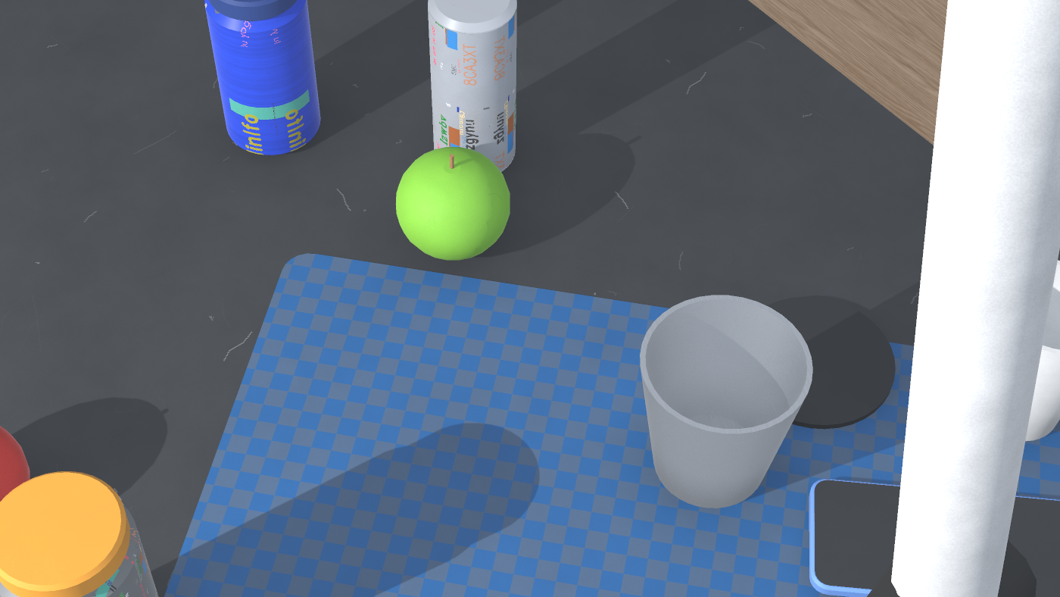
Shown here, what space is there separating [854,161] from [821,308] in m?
0.13

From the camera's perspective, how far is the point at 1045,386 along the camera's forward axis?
3.075 ft

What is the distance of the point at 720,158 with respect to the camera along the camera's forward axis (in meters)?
1.13

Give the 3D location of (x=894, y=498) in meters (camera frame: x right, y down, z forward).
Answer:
(0.202, 0.111, 0.954)

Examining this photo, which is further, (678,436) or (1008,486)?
(678,436)

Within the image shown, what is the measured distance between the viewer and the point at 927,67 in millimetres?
2432

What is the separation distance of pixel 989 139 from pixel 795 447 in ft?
1.57

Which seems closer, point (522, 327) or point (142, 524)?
point (142, 524)

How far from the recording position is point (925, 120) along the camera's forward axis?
2.37 metres

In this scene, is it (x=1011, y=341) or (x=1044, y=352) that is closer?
(x=1011, y=341)

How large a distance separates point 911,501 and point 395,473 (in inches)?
14.69

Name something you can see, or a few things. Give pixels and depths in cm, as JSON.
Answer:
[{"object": "can", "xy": [474, 76], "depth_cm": 103.5}]

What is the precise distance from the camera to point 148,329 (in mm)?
1032

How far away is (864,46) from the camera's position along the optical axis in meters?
2.46

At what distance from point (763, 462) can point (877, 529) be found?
0.08m

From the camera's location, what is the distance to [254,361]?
1017 millimetres

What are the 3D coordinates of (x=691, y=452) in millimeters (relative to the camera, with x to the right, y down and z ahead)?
(85, 81, 905)

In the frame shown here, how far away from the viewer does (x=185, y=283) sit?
3.459 ft
